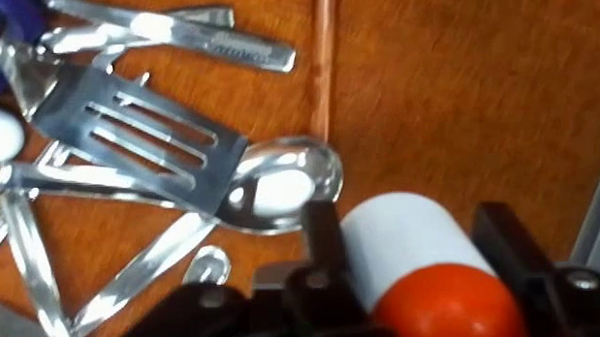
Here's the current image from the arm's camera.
Question: i need the depth for the spot at (47, 146)
Measure in inches. A rough figure will do. Answer in JSON.
Answer: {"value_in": 13}

Question: Could you check if the spot at (340, 36) is closer to the camera than 8.8 inches? Answer in JSON.
Answer: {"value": false}

Question: The spot at (367, 30) from the spot at (17, 180), distance? Measure in inches. A rough figure will do. Answer in JSON.
Answer: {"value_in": 7}

Question: Find the real distance, not the image one, between the spot at (47, 146) and the spot at (263, 208). Measure in inches. A rough figure will do. Answer in JSON.
Answer: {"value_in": 4}

Question: Guess how far the spot at (263, 208) is from the lens. Measure in inches. A rough figure will do. Answer in JSON.
Answer: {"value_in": 13}

Question: What's the camera's distance to the spot at (17, 180)? Measure in inches. A rough figure will do. Answer in JSON.
Answer: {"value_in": 13}

Question: Estimate the camera's range to the spot at (588, 187). Measure in inches. A rough figure will do. Answer in JSON.
Answer: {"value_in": 13}

